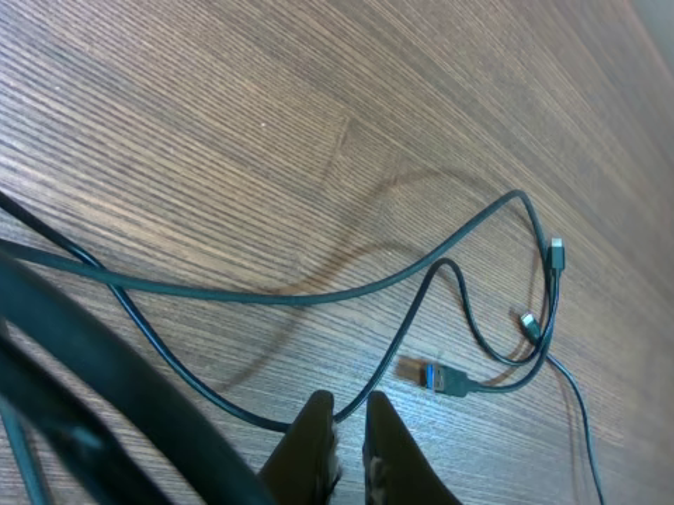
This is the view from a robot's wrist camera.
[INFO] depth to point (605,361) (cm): 35.7
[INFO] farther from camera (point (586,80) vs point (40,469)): point (586,80)
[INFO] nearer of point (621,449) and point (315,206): point (315,206)
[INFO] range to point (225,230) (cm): 18.6
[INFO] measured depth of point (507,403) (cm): 28.4
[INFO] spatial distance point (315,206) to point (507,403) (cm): 18.2
